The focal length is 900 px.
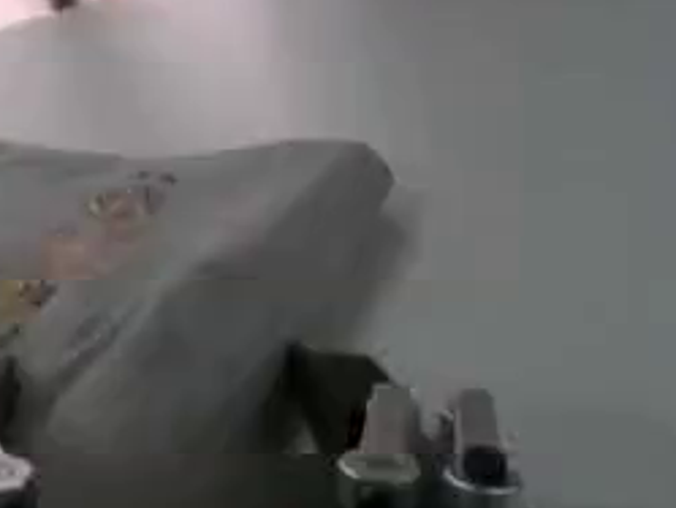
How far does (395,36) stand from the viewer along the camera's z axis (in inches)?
15.58

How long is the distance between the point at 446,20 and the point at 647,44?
3.78 inches

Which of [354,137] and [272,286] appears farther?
[354,137]

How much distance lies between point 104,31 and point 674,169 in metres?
0.40

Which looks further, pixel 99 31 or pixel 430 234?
pixel 99 31

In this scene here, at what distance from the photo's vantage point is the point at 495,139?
0.991ft

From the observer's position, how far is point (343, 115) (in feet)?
1.14

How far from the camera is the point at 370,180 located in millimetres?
282

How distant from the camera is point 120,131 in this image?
1.328 ft

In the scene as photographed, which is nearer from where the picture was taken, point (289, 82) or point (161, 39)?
point (289, 82)

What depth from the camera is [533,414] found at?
0.672 ft

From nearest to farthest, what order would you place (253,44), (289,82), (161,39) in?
(289,82)
(253,44)
(161,39)

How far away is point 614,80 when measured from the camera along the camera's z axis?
0.31 metres

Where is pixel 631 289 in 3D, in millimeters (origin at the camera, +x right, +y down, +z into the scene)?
(66, 8, 228)

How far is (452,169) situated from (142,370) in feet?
0.42

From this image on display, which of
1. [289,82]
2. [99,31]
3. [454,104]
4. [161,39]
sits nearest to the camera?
[454,104]

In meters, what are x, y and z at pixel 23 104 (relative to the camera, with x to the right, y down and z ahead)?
(-0.179, -0.085, 0.488)

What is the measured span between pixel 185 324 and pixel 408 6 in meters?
0.25

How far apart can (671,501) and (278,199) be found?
127 millimetres

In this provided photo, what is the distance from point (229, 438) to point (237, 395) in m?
0.01

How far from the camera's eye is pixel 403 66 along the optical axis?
14.55 inches

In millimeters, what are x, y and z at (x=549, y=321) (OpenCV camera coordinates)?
(47, 15, 226)

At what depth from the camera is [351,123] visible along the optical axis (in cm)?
34.1
